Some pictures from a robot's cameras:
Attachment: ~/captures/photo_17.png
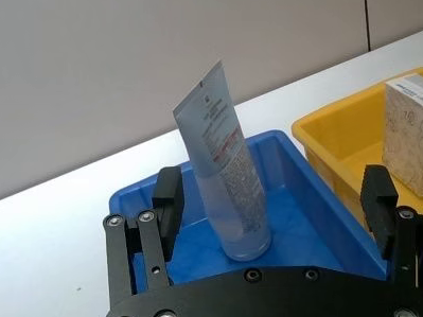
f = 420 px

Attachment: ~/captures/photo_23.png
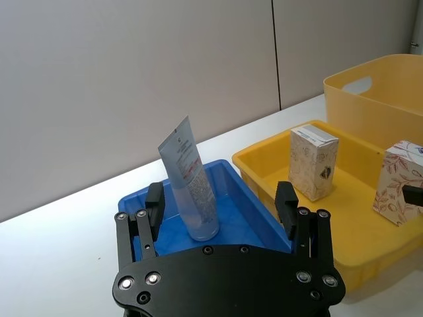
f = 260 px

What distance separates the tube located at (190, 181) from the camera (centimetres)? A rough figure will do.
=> 29
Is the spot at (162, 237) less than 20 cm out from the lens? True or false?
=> false
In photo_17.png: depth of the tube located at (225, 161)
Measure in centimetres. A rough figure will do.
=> 29
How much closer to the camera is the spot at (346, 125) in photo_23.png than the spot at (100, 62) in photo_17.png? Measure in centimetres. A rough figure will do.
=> 8
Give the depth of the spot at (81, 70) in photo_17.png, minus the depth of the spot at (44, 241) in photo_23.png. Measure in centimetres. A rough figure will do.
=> 8
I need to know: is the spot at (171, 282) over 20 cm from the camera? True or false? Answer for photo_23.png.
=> false
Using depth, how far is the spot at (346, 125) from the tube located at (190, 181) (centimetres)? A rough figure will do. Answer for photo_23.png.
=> 29
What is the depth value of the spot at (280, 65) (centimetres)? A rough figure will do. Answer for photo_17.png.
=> 58
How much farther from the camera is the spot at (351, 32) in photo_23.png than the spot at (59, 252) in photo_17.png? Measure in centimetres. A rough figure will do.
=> 20
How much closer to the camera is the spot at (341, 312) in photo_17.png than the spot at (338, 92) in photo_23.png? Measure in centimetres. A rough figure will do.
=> 30
